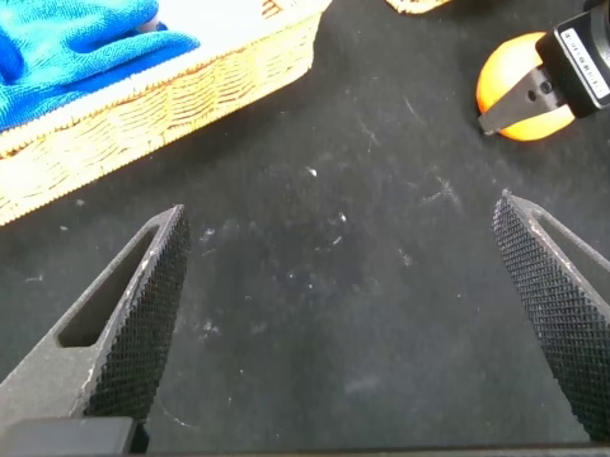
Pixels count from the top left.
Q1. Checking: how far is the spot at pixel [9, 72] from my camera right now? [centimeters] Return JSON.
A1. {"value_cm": 18.2}

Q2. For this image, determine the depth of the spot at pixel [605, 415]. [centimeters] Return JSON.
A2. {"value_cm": 7.7}

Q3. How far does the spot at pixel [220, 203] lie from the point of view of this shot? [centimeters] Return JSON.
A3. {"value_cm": 25.8}

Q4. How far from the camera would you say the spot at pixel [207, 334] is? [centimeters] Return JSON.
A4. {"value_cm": 23.3}

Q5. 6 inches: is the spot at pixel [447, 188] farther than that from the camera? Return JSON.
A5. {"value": true}

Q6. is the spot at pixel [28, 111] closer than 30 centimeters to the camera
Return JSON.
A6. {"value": true}

